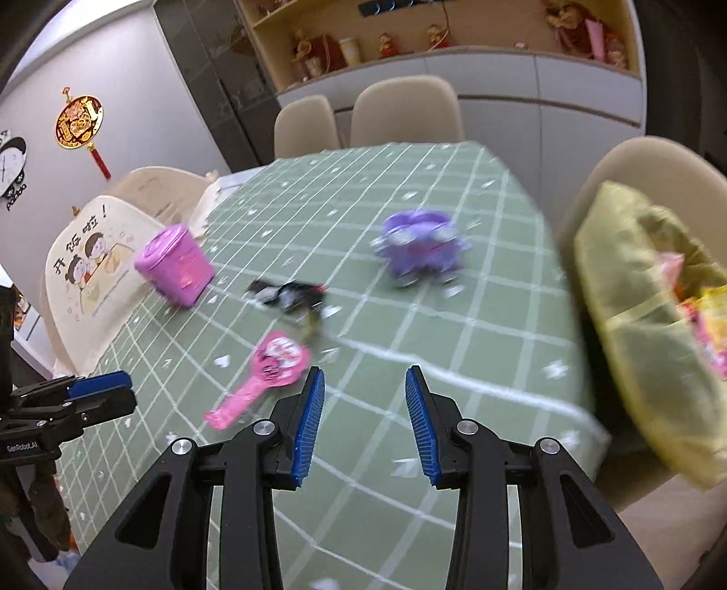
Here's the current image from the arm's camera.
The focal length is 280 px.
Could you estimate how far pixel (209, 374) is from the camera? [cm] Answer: 24
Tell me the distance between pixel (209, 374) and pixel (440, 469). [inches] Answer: 10
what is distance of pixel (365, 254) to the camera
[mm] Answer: 292
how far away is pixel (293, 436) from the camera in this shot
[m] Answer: 0.08
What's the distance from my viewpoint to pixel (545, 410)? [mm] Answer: 144
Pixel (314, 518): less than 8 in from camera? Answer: Yep.
